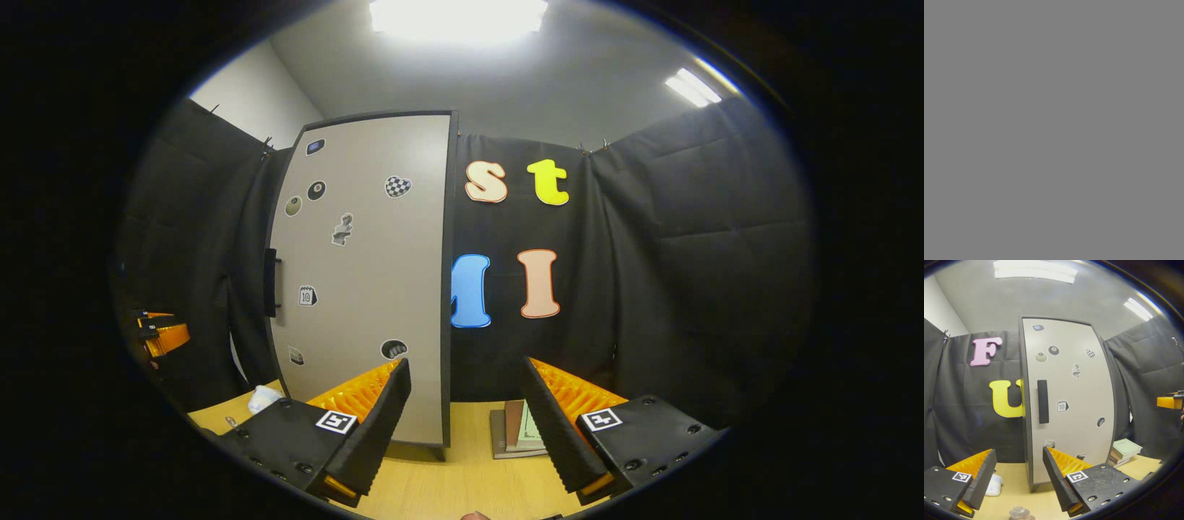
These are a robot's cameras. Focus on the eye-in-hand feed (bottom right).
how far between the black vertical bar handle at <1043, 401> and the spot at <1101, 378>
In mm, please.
The black vertical bar handle at <1043, 401> and the spot at <1101, 378> are 263 millimeters apart.
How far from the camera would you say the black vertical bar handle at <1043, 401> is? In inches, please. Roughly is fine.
The camera sees the black vertical bar handle at <1043, 401> at a depth of 14 inches.
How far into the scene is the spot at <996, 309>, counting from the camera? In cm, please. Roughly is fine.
The distance from the camera to the spot at <996, 309> is 159 centimeters.
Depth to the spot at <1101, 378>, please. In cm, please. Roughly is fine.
Looking through the camera, the spot at <1101, 378> is about 44 centimeters away.
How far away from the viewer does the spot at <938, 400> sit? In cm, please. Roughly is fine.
The z-distance from the camera to the spot at <938, 400> is 58 centimeters.
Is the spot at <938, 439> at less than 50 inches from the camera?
yep
